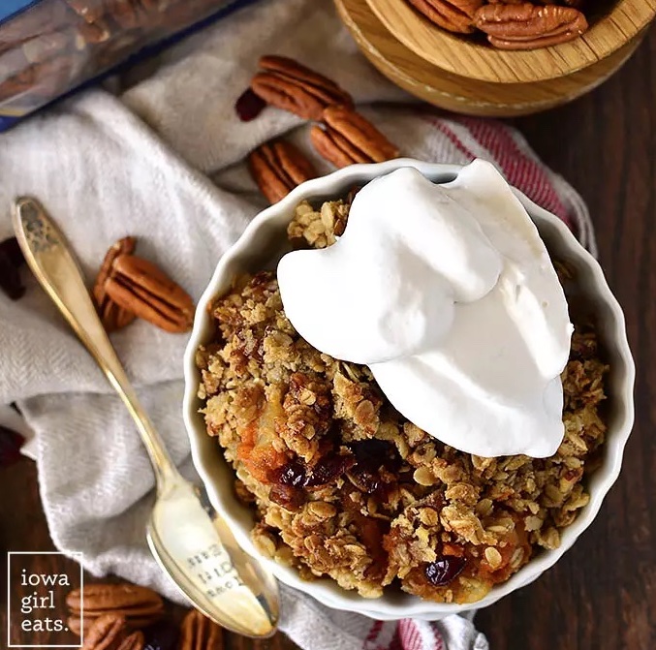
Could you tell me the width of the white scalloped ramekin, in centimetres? Close to 12.5 centimeters.
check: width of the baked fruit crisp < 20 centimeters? Yes.
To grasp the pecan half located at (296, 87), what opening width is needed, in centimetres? Around 1.5 centimeters, I'd say.
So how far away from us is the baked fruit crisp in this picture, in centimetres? Approximately 38.9 centimeters.
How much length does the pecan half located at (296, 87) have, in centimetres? around 3.2 centimeters
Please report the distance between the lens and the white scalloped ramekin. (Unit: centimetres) Somewhere near 42.4 centimeters.
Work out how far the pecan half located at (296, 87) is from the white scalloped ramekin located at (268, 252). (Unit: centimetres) Roughly 6.6 centimeters in a straight line.
